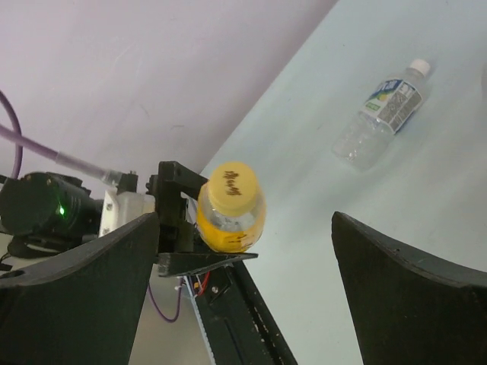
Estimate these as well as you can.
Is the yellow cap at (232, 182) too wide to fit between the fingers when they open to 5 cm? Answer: no
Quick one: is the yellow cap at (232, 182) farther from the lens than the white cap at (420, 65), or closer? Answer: closer
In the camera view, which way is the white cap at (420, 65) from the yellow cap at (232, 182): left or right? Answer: right
